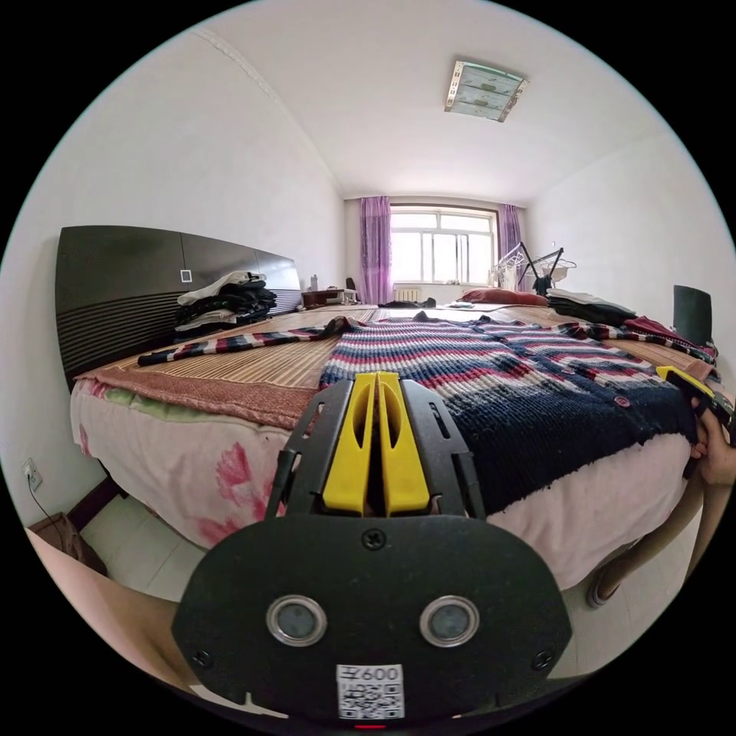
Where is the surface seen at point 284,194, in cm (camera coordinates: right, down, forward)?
(-104.2, -217.8, 195.9)

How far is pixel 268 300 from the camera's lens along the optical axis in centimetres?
104.8

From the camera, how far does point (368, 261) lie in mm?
4362

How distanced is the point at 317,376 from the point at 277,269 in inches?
87.33

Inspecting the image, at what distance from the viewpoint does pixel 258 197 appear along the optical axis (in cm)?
156.0

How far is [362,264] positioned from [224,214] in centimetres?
355.8

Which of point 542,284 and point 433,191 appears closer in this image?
point 542,284

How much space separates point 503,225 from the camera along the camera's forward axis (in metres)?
3.543

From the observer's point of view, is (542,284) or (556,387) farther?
(542,284)

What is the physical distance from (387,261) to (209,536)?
492.8cm

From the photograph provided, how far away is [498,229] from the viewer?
3630 millimetres

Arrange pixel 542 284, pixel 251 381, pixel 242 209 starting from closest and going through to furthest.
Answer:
pixel 251 381
pixel 242 209
pixel 542 284

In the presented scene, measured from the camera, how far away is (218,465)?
0.531 ft

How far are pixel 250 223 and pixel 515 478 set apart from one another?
7.865 ft

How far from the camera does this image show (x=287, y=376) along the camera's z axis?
28.4cm

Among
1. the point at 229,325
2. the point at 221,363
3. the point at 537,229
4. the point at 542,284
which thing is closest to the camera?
the point at 221,363

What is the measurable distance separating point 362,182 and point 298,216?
83.52 inches

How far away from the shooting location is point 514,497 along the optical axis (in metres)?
0.113

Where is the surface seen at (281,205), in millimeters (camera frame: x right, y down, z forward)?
(-1050, -1992, 1962)

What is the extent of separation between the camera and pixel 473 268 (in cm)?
424.6

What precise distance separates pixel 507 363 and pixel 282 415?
281 millimetres

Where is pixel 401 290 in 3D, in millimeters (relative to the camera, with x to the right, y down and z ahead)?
(687, -1871, 4588)
